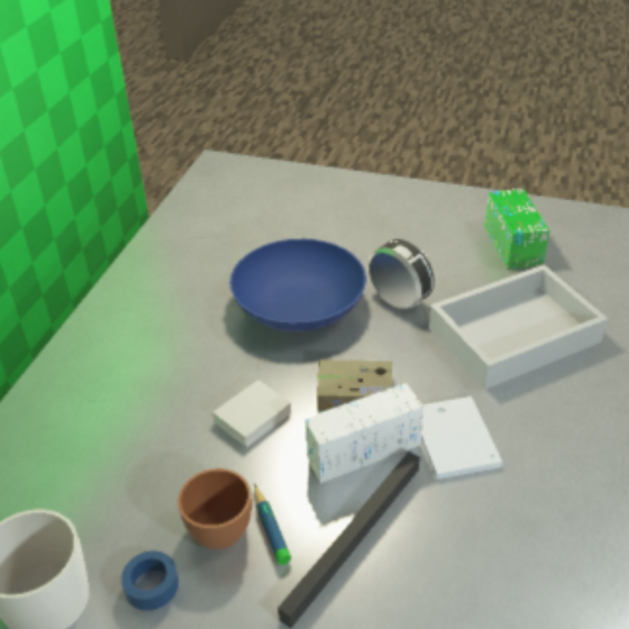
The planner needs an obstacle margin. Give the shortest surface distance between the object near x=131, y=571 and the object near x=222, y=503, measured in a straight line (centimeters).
2.6
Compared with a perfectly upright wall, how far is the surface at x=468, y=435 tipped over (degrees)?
90
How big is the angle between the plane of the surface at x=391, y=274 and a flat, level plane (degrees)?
90
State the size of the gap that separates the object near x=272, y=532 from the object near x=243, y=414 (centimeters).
5.3
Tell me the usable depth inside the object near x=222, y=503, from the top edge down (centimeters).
4.5
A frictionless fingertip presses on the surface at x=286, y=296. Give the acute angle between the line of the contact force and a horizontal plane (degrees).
89
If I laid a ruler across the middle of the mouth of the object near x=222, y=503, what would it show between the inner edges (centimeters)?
6.2
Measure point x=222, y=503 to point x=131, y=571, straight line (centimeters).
10.9
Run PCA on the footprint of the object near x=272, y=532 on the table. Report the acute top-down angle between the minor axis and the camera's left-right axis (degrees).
19
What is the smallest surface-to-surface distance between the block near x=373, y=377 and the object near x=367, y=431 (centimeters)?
1.8
